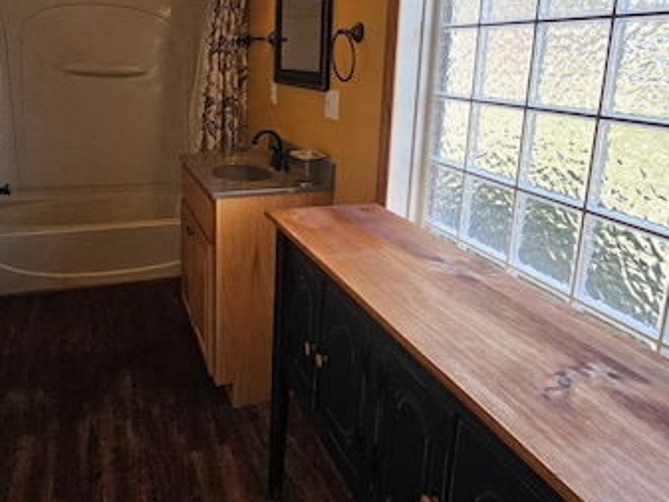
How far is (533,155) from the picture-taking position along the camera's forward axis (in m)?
1.36

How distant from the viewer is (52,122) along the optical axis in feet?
11.3

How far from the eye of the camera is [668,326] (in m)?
1.13

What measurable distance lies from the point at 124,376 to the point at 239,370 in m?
0.56

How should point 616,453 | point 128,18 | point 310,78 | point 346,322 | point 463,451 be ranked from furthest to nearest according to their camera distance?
1. point 128,18
2. point 310,78
3. point 346,322
4. point 463,451
5. point 616,453

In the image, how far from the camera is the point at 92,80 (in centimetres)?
345

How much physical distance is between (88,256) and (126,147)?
3.41ft

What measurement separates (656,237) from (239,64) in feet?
7.92

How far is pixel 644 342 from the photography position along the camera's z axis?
3.84 ft

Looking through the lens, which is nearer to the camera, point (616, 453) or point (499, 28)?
point (616, 453)

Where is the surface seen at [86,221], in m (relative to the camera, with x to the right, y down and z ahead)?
(-1.76, -0.22, 3.57)

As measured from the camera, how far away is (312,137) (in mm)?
2238

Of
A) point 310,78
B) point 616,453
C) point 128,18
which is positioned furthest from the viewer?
point 128,18

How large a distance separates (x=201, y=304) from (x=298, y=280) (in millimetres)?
949

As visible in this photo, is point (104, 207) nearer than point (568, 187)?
No

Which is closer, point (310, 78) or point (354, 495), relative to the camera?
point (354, 495)

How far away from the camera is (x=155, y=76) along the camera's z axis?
3.62 m

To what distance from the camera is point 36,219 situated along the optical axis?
342cm

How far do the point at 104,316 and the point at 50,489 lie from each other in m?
1.17

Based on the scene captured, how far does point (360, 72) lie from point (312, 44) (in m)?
0.42

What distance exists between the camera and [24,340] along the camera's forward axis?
8.38 feet

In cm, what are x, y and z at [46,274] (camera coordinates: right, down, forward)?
(-169, 12, 300)

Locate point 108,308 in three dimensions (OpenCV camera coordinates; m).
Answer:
(-1.27, 0.30, 2.91)
